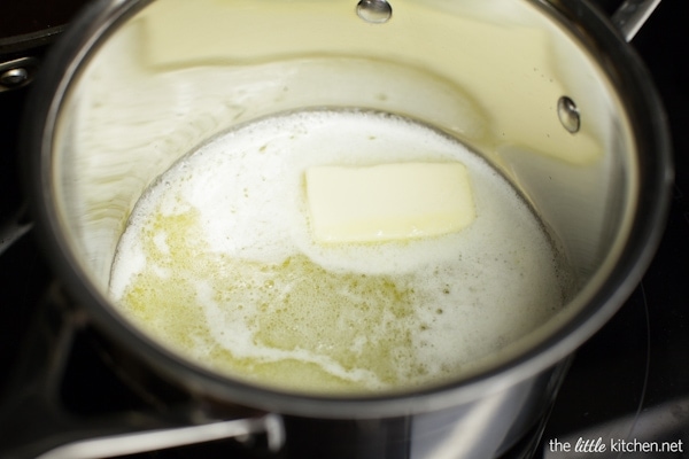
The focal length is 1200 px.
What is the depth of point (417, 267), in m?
0.428
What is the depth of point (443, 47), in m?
0.430
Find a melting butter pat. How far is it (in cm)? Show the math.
Location: (388, 201)
Edge pixels: (308, 204), (472, 197)
Apparent span = √((472 − 308)² + (204 − 197)²) = 164 px
True span ≈ 6.0 cm
Depth = focal length × true span / apparent span = 1200 × 6.0 / 164 = 43.9 cm
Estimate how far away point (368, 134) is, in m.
0.470
